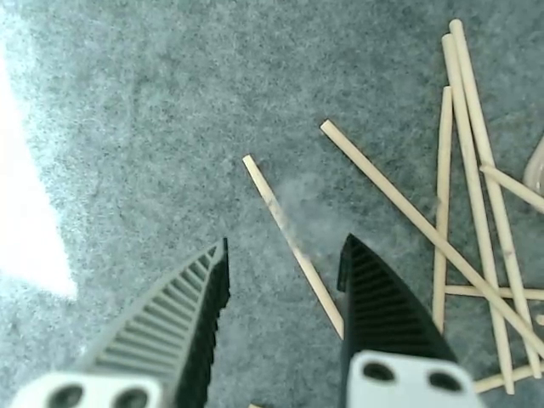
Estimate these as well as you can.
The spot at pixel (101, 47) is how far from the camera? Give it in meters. 0.170
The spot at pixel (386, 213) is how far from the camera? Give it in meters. 0.187
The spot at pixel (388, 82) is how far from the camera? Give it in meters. 0.178
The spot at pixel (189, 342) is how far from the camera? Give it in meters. 0.085
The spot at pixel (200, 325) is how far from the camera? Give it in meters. 0.092
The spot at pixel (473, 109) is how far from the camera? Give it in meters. 0.178
